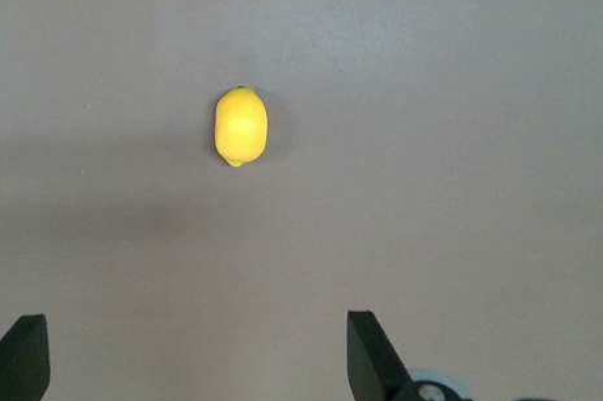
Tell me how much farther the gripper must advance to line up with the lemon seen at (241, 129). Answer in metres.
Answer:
0.400 metres
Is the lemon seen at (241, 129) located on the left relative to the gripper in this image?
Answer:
no
